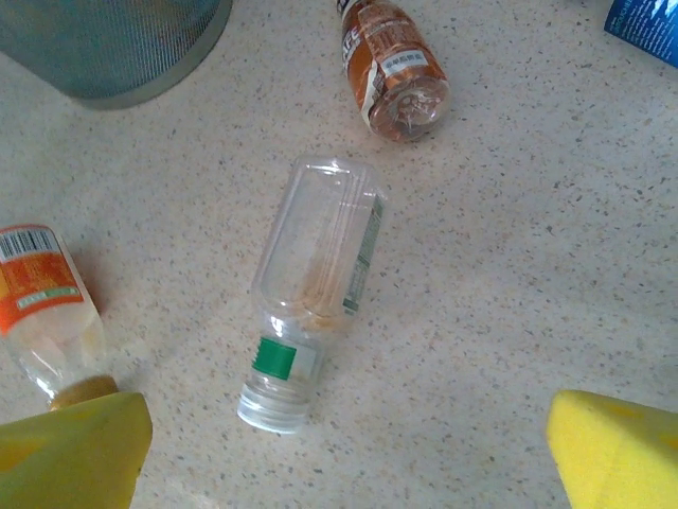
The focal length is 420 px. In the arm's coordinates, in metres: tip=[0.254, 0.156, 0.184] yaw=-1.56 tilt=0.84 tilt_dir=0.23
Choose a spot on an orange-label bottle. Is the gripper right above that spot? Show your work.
Orange-label bottle: at (42, 298)
Spot straight below the gripper: (414, 412)
Gap right in the picture ≈ -0.241 m
Gap up in the picture ≈ 0.075 m
Picture right, in the arm's axes = (cos(yaw), sin(yaw)) = (cos(-1.56), sin(-1.56)) = (0.011, -1.000)
Picture up, in the arm's axes = (-sin(yaw), cos(yaw)) = (1.000, 0.011)
Move = gap right * picture right + gap up * picture up = -0.241 * (0.011, -1.000) + 0.075 * (1.000, 0.011) = (0.072, 0.242) m
New position = tip + move = (0.254, 0.156) + (0.072, 0.242) = (0.326, 0.398) m
Distance to move = sqrt(0.072^2 + 0.242^2) = 0.252 m
Lined up (within 0.02 m)? 0.252 >= 0.02, so no
